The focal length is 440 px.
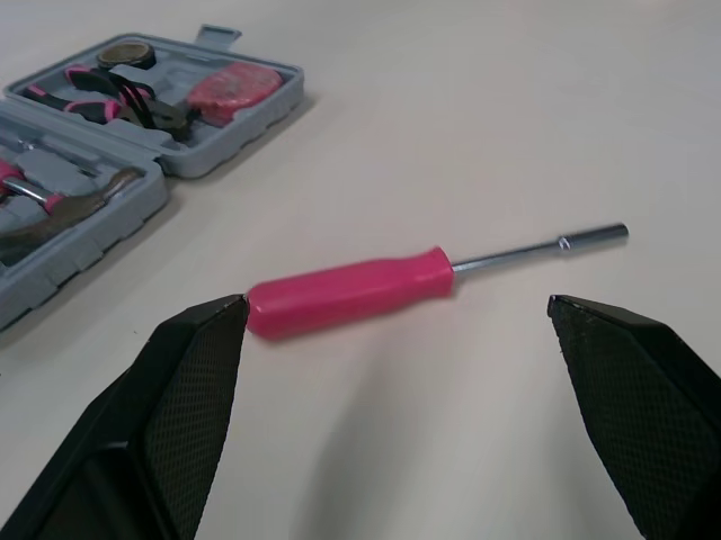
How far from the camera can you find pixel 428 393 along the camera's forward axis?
15.0 centimetres

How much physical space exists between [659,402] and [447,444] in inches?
3.28

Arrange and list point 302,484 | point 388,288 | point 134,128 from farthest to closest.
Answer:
point 134,128 > point 388,288 > point 302,484

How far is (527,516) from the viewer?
0.384 feet

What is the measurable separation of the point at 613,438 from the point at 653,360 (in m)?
0.019

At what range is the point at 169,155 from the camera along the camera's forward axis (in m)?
0.241

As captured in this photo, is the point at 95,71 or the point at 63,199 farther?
the point at 95,71

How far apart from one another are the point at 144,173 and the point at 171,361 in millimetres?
203

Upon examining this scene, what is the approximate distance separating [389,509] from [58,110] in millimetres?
324

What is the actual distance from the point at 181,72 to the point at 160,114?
8.5 centimetres

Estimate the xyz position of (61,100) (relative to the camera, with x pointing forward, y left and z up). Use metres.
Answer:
(0.305, 0.210, 0.118)

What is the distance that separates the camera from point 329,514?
128mm

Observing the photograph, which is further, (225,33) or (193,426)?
(225,33)

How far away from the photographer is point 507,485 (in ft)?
0.412

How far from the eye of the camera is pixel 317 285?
16.9cm

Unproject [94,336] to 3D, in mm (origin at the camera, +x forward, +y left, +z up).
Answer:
(177, 108, -28)

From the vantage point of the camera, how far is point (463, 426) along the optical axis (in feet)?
0.463

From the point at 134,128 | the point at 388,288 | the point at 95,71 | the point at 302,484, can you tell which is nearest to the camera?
the point at 302,484

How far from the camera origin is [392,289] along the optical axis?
0.172 m

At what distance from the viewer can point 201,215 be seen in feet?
0.737

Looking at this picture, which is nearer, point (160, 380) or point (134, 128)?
point (160, 380)

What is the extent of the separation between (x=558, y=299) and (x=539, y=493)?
0.197ft

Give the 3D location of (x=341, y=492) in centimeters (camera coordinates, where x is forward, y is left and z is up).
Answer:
(13.2, 0.6, -6.8)
